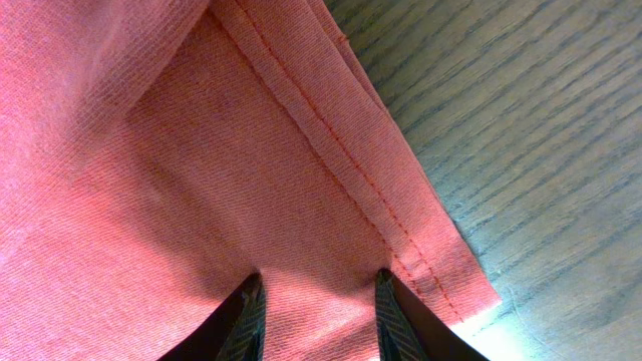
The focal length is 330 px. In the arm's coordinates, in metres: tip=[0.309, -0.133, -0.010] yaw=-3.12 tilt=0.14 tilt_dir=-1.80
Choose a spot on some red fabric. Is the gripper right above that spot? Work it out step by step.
Red fabric: pixel (208, 161)
Where the gripper would land: (317, 298)
Offset right in the image: about -0.028 m
Offset up in the image: about 0.041 m
Image right, in the arm's axes = (cos(yaw), sin(yaw)) = (cos(-3.12), sin(-3.12)) = (-1.000, -0.022)
Image up, in the arm's axes = (-sin(yaw), cos(yaw)) = (0.022, -1.000)
Move = offset right * image right + offset up * image up = -0.028 * (-1.000, -0.022) + 0.041 * (0.022, -1.000) = (0.029, -0.040) m
Goal = tip + move = (0.309, -0.133) + (0.029, -0.040) = (0.338, -0.173) m
Distance to move = sqrt(0.029^2 + (-0.040)^2) = 0.049 m
Lined up (within 0.02 m)? 0.049 >= 0.02, so no
